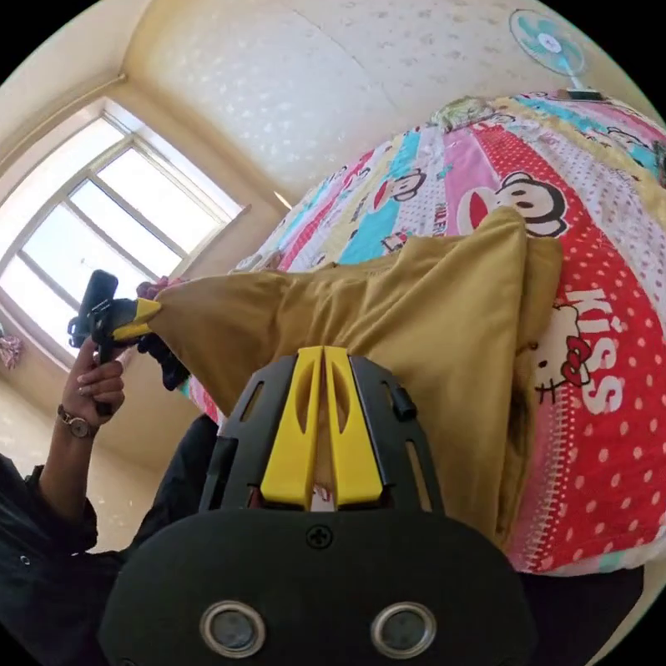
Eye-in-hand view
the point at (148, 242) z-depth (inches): 56
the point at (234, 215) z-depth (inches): 71
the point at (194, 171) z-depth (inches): 60
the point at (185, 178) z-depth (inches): 62
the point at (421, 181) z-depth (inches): 20
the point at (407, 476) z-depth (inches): 2
